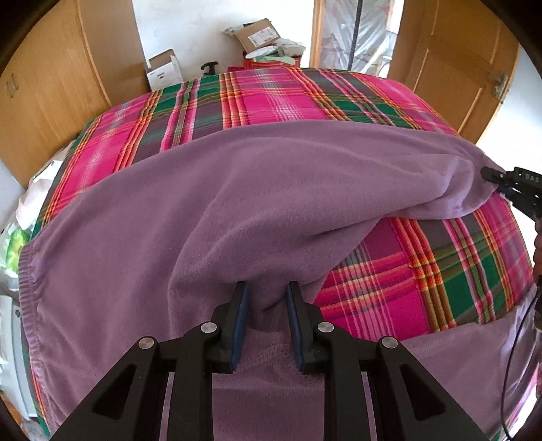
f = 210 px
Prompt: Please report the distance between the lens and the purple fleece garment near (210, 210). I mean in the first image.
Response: I'd say 13.6 centimetres.

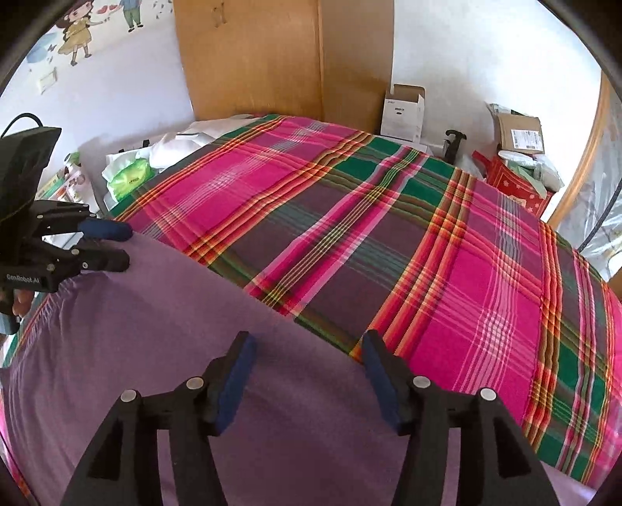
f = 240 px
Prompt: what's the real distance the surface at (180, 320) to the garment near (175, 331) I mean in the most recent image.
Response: I'd say 0.7 centimetres.

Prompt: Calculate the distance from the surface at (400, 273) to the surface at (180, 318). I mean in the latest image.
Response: I'd say 14.4 centimetres.

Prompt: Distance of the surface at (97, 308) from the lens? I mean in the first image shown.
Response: The camera is 11.4 centimetres from the surface at (97, 308).

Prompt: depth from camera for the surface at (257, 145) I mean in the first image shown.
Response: About 17.5 centimetres from the camera.

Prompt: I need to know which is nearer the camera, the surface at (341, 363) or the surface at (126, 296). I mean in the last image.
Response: Should be the surface at (341, 363).

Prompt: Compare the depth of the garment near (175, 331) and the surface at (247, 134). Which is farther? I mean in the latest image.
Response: I'd go with the surface at (247, 134).

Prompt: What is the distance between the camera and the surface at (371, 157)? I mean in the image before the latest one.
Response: Around 18.0 centimetres.

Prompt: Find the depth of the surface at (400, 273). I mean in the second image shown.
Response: It's about 15.1 centimetres away.

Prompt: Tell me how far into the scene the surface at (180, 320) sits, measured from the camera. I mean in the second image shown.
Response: It's 13.0 centimetres away.

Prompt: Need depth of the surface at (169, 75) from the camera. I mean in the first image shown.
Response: That's 76.7 centimetres.

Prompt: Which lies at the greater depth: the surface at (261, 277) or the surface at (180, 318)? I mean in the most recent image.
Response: The surface at (261, 277) lies farther out.

